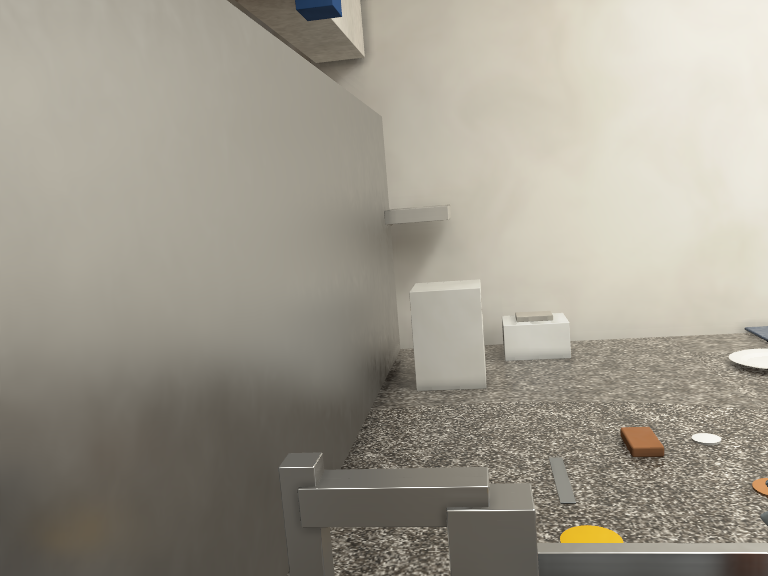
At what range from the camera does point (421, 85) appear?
2613mm

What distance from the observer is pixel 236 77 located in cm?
98.5

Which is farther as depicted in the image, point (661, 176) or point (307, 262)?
point (661, 176)

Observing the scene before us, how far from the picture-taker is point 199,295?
81.3 cm

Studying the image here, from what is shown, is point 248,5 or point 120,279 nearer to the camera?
point 120,279

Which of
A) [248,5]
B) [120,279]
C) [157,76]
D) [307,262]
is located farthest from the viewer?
[248,5]

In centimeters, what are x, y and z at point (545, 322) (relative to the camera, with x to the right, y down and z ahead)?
(57.7, 12.3, 236.1)

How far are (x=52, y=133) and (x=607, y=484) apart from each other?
1.208m

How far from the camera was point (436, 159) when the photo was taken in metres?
2.646

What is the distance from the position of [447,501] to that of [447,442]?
1.065 metres

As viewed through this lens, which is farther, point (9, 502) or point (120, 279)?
point (120, 279)

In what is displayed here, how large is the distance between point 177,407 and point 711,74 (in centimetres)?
243.2

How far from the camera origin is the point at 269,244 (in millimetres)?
1090

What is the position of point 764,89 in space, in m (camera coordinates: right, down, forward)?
(1.405, -0.733, 2.439)

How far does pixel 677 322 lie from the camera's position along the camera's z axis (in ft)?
8.543

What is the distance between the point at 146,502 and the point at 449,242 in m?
2.125

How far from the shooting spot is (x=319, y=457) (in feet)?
2.123

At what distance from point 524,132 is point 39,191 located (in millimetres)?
2276

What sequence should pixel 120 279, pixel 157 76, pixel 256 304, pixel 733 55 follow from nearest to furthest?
1. pixel 120 279
2. pixel 157 76
3. pixel 256 304
4. pixel 733 55

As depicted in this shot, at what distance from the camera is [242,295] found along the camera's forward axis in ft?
3.136

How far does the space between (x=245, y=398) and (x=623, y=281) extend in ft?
6.662

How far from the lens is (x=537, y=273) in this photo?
2.654m

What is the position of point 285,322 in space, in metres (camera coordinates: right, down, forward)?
(-0.171, 0.060, 1.150)
